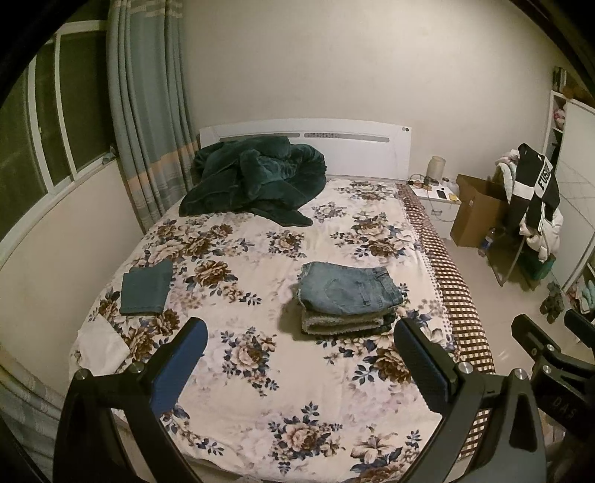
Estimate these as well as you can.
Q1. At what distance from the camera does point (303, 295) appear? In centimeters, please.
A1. Maybe 67.6 centimeters.

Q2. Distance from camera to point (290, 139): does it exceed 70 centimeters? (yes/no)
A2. yes

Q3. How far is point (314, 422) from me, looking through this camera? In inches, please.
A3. 21.1 inches or so.

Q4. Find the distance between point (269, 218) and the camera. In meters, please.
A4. The depth is 1.328 meters.

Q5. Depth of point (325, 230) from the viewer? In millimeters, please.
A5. 1239 millimeters or so.

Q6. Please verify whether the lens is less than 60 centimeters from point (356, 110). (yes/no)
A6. no

